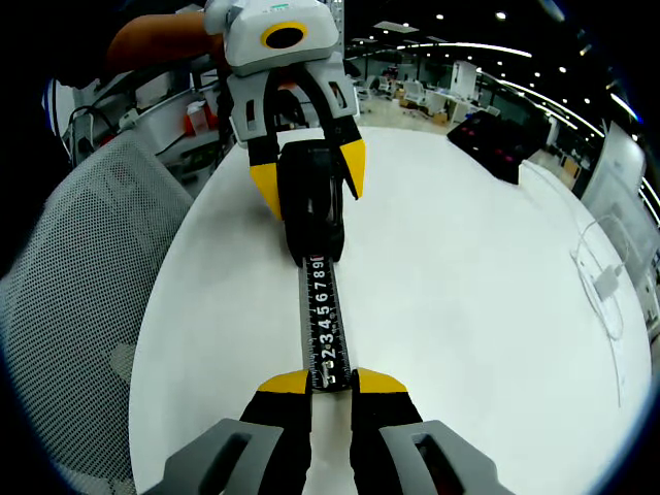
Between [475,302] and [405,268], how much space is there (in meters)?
0.071

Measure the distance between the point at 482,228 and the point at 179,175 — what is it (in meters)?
1.582

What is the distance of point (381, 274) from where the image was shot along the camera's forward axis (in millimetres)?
177

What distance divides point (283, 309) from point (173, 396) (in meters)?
0.114

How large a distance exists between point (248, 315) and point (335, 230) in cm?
9.3

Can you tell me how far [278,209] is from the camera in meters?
0.169

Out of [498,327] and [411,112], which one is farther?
[411,112]

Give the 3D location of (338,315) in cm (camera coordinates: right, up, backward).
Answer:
(0.4, -3.5, -14.2)

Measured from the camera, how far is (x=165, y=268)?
0.596 feet

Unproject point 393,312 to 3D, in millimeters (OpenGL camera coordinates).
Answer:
(45, -37, -155)

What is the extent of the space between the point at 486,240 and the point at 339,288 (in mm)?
179

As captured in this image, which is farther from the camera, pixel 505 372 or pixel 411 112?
pixel 411 112

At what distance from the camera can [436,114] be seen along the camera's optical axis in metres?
2.818

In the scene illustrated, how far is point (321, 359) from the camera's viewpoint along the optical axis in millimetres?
121

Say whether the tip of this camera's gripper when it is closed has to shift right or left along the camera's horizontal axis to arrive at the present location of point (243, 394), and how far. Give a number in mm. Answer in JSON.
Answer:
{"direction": "left", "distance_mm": 62}

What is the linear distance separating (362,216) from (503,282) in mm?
166

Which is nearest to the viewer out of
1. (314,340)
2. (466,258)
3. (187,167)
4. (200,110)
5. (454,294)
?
(314,340)

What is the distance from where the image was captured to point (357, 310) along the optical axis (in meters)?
0.157

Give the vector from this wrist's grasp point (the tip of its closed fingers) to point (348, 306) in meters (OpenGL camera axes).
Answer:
(0.008, 0.029, -0.033)

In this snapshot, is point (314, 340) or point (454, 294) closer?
point (314, 340)

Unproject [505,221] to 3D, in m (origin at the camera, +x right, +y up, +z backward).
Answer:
(0.242, 0.058, -0.230)

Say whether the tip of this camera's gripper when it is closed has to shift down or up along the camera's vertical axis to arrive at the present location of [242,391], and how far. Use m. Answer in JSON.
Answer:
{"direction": "down", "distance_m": 0.023}

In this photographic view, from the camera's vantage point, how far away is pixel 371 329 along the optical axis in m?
0.147

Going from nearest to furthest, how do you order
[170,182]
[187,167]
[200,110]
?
[170,182] → [200,110] → [187,167]

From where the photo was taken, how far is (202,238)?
20.9 centimetres

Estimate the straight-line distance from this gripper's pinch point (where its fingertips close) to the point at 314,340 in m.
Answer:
0.021

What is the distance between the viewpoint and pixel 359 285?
0.561ft
